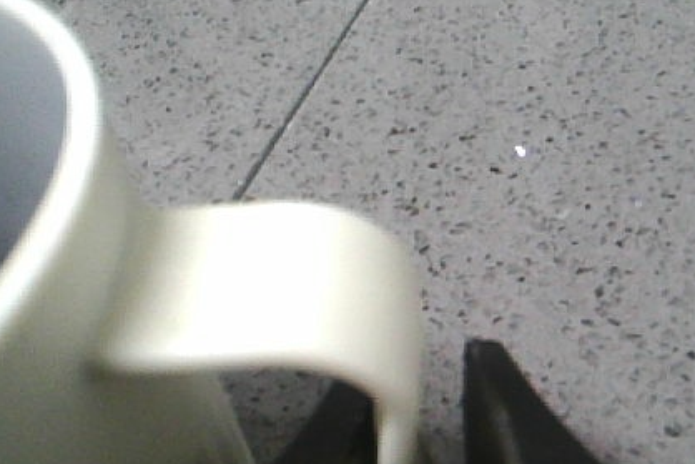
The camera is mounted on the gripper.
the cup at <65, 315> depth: 2 in
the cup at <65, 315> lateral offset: left 1 in
